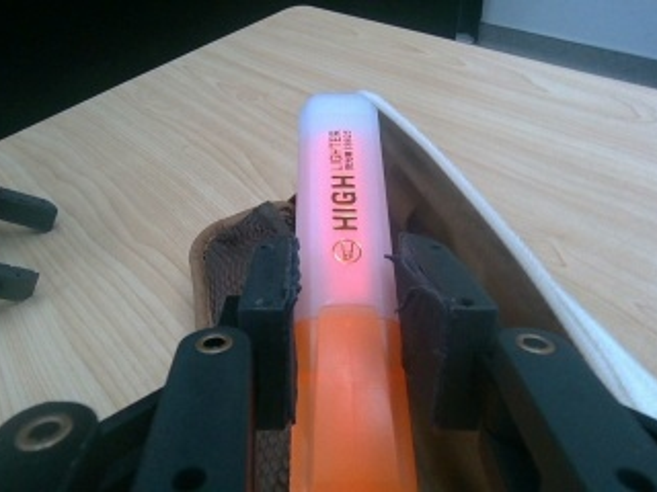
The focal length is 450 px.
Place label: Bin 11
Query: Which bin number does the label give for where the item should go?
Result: Bin 11
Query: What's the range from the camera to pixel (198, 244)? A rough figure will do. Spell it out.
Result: Twenty-four centimetres
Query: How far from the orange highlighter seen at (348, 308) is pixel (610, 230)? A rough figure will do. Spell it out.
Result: Twenty-four centimetres
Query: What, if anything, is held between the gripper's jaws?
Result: The gripper is holding a highlighter with an orange section and a pale, pinkish section.
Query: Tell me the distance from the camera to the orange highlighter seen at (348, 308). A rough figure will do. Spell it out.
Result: Nine centimetres
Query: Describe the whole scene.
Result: A black gripper holds an orange and pale pink highlighter upright in the view, above a light wood-grain surface. Behind it are a dark mesh item with a brown edge and a brown item with a white rim. The background is dark at the upper left, with a bit of pale wall at the upper right.
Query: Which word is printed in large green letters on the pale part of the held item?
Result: The large word is "HIGH", but it's reddish-brown, not green.
